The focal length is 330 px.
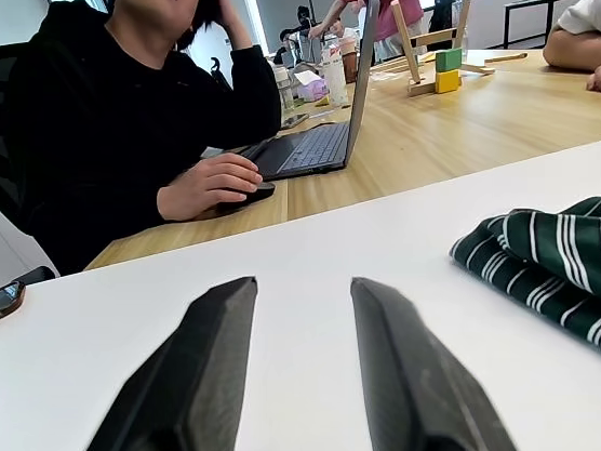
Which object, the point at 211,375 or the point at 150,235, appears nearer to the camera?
the point at 211,375

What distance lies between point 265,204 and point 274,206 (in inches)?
0.77

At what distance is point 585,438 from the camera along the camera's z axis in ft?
0.45

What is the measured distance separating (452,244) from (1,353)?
16.06 inches

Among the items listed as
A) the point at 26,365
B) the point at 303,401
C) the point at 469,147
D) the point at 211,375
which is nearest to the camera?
the point at 211,375

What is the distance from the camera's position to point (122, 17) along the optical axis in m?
0.59

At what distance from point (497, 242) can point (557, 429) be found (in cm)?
11.3

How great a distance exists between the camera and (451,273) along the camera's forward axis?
0.24 meters

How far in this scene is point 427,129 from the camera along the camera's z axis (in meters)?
0.56

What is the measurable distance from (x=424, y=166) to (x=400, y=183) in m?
0.05

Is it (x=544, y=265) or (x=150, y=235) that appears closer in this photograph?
(x=544, y=265)

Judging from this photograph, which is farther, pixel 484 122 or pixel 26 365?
pixel 484 122

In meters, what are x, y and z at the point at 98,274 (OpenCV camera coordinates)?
(-0.233, 0.056, 0.370)

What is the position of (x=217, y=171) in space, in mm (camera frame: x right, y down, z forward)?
(-119, -77, 473)

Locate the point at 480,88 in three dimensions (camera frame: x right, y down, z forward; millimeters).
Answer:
(360, -273, 692)

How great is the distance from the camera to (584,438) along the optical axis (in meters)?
0.14

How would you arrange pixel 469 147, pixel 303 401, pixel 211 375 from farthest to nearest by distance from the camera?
pixel 469 147
pixel 303 401
pixel 211 375

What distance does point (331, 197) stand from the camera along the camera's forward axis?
1.370ft

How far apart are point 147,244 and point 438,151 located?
1.347ft

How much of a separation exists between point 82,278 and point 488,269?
0.41m

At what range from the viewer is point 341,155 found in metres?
0.53

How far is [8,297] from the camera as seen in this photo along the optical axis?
35.5 cm

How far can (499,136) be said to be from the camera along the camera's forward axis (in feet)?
1.46
